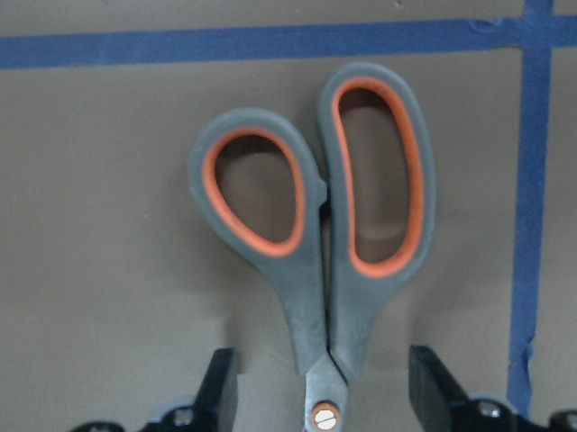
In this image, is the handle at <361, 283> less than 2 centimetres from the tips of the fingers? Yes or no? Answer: no
